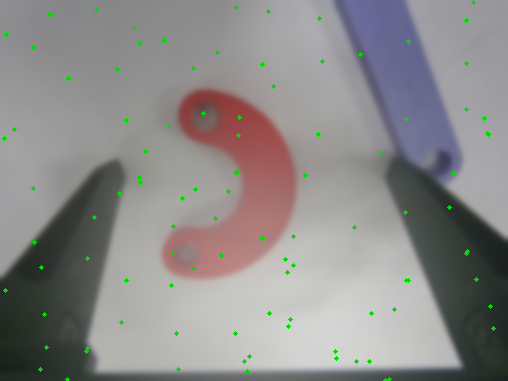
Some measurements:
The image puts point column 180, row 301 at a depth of 132 millimeters.
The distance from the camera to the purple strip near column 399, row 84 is 113 millimeters.
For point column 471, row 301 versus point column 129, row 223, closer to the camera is point column 471, row 301.
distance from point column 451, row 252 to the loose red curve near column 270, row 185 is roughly 56 millimeters
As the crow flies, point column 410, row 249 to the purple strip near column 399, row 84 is 60 millimeters.
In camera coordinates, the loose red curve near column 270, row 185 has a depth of 118 millimeters.
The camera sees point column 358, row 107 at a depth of 119 millimeters.
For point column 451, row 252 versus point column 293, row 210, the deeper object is point column 293, row 210.
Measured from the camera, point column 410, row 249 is 131 millimeters away.
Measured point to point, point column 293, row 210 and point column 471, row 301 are 60 millimeters apart.
